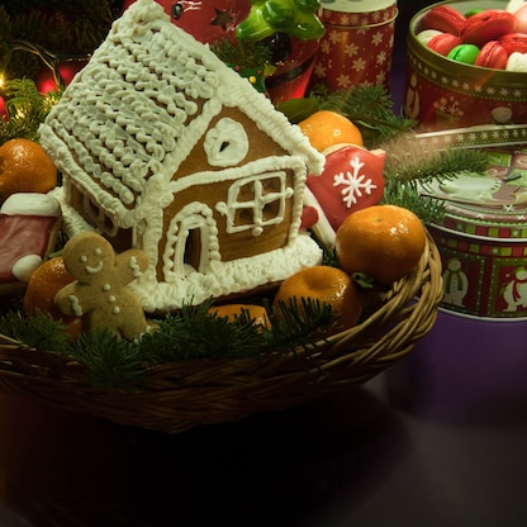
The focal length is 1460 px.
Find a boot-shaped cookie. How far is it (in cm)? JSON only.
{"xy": [5, 248], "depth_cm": 95.5}
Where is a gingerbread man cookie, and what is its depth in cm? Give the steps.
Location: (103, 285)
Endpoints: (77, 234), (131, 338)
Size in the image = sqrt((131 - 77)**2 + (338 - 234)**2) = 117 px
Physical size ~ 7.1 cm
Depth = focal length * physical size / size in the image = 1460 * 7.1 / 117 = 88.6 cm
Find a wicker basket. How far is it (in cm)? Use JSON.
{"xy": [186, 378], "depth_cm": 84.9}
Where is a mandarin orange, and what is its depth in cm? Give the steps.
Location: (380, 242)
Endpoints: (336, 247), (426, 238)
Size in the image = sqrt((426 - 336)**2 + (247 - 238)**2) = 90 px
Physical size ~ 5.7 cm
Depth = focal length * physical size / size in the image = 1460 * 5.7 / 90 = 92.5 cm
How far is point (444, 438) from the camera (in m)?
0.93
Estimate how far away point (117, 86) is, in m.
0.92
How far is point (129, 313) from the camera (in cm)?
88.9
